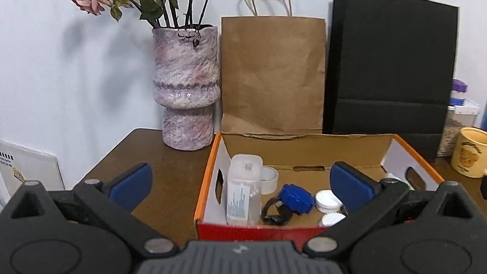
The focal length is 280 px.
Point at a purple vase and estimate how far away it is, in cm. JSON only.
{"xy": [186, 54], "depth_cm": 47.6}
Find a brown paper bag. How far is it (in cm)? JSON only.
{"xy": [273, 62], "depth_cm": 52.6}
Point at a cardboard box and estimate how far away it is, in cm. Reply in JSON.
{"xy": [302, 160], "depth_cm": 48.2}
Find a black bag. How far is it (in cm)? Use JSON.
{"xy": [393, 45], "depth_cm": 44.5}
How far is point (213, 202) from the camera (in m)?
0.319
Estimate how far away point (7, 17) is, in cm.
62.8
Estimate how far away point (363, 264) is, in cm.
5.0
